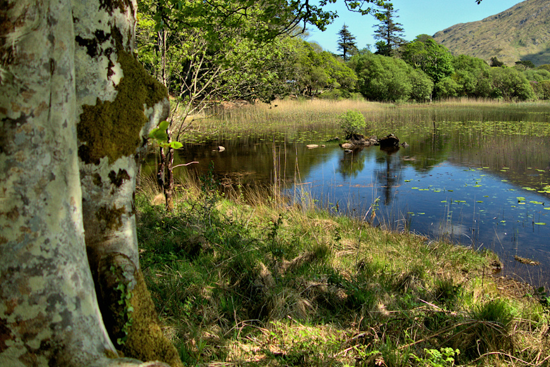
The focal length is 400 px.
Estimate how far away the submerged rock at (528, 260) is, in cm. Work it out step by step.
Endpoints: (514, 258), (539, 264)
Real size ~ 39.1 cm
Apparent size = sqrt((539 - 514)**2 + (264 - 258)**2) = 26 px
Depth = focal length * real size / apparent size = 400 * 39.1 / 26 = 601.5 cm
